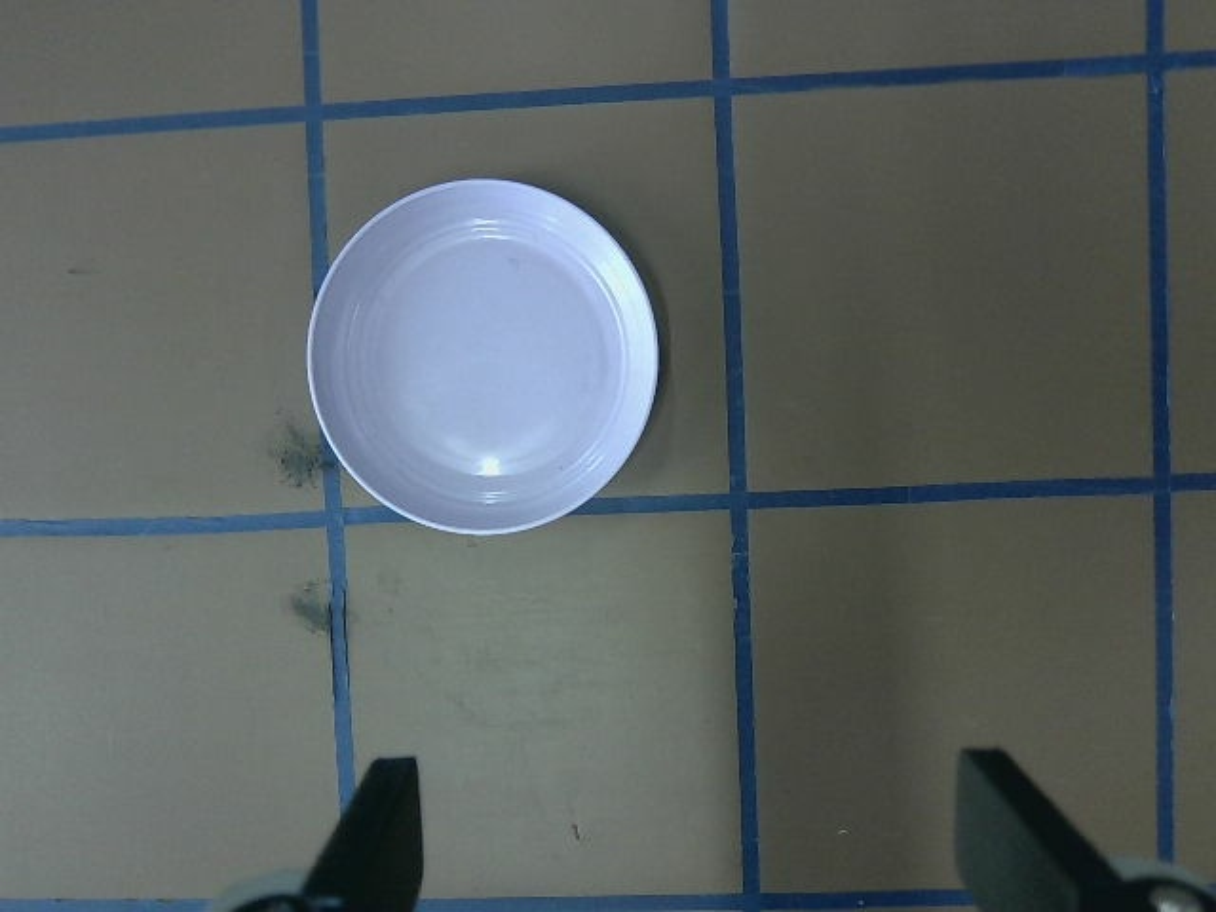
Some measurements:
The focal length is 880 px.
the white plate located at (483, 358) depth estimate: 51 cm
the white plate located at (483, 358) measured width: 20 cm
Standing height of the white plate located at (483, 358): 2 cm
